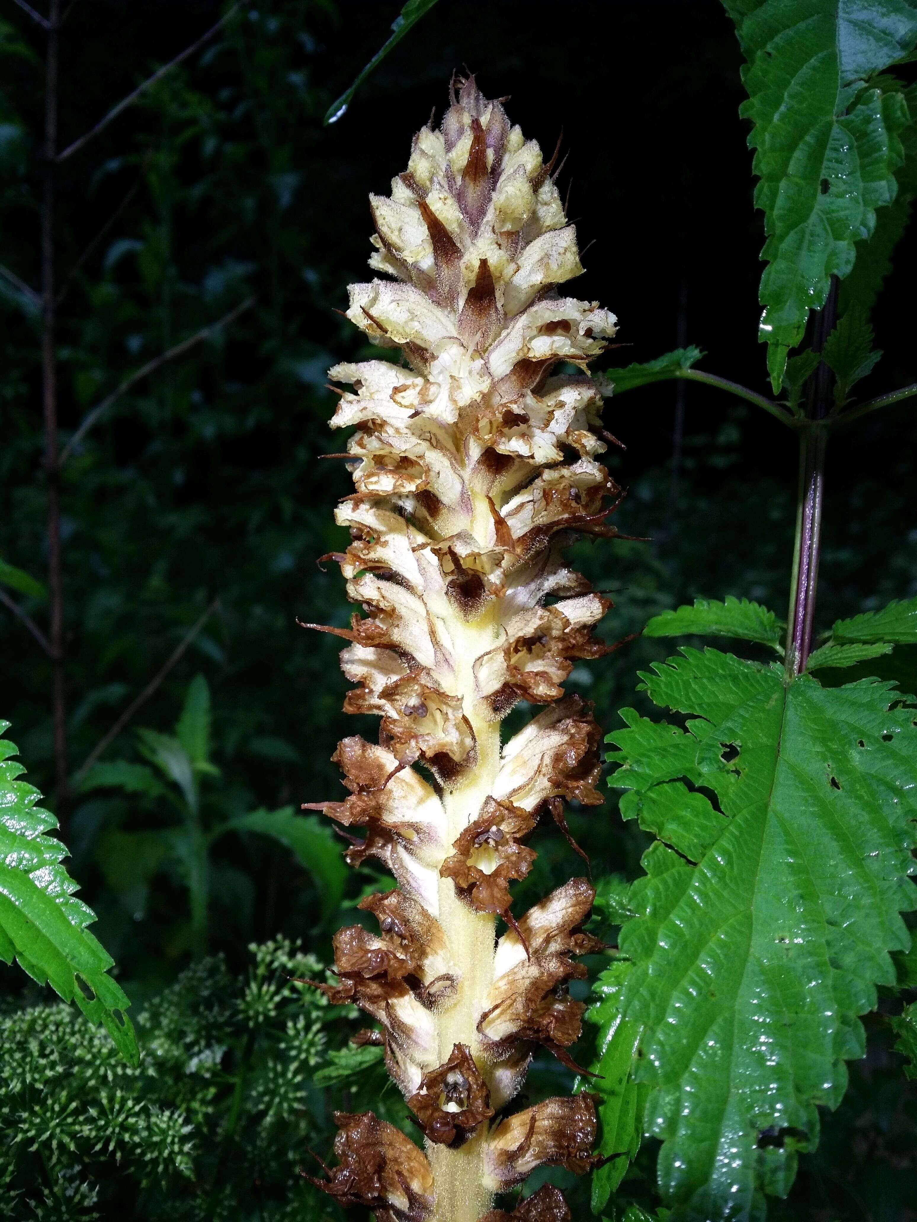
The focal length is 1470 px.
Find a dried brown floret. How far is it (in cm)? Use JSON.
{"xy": [540, 973], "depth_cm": 20.1}
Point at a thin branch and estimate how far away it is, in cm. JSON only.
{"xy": [148, 370], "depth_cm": 41.5}
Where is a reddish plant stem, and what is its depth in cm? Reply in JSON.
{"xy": [812, 496], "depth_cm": 23.6}
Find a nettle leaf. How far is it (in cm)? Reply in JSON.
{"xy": [614, 1083], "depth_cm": 20.1}
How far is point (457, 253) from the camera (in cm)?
20.7
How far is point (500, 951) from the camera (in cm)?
20.9
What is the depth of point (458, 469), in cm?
20.7
